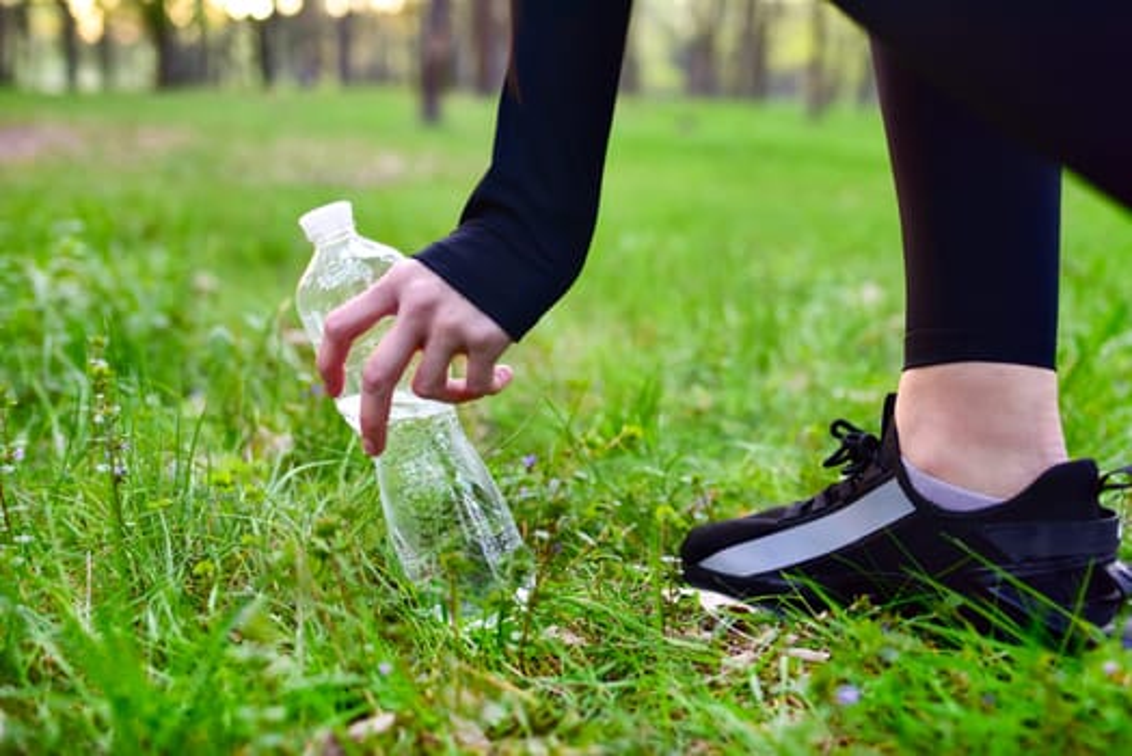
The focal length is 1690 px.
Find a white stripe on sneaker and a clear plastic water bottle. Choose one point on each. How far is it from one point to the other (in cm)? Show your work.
White stripe on sneaker: at (815, 534), depth: about 82.2 cm
Clear plastic water bottle: at (418, 448), depth: about 88.0 cm
Difference in the image plane: about 20.2 cm
Depth difference = 88.0 - 82.2 = 5.8 cm
Straight-line distance = sqrt(difference in the image plane^2 + depth difference^2) = sqrt(20.2^2 + 5.8^2) = 21.0 cm
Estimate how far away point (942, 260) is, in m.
0.78
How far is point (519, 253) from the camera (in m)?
0.69
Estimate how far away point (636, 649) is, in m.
0.77
